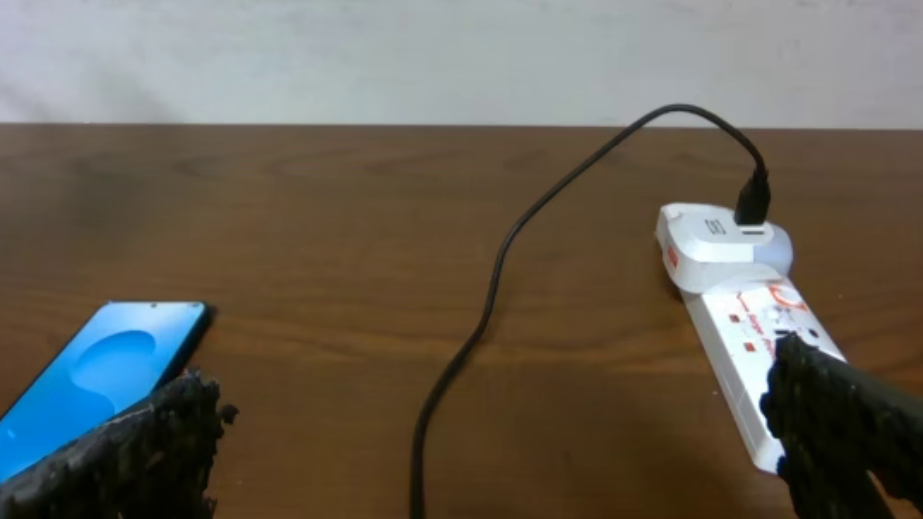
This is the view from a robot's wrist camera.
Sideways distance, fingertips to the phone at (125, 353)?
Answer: Best guess: 20.4 cm to the left.
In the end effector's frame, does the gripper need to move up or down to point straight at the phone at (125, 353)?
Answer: In gripper coordinates, pointing straight at the phone at (125, 353) requires the gripper to move down.
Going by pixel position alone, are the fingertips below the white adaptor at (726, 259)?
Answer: Yes.
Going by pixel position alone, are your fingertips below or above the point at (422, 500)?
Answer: The fingertips appear above the point at (422, 500) in the photo.
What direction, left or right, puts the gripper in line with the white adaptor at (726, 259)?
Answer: Going by the photo, right.
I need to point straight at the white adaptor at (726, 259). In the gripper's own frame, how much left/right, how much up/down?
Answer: It's 15.0 cm to the right and 9.0 cm down in the gripper's frame.
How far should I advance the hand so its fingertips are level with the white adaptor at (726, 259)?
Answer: 21.2 cm from the fingertips.
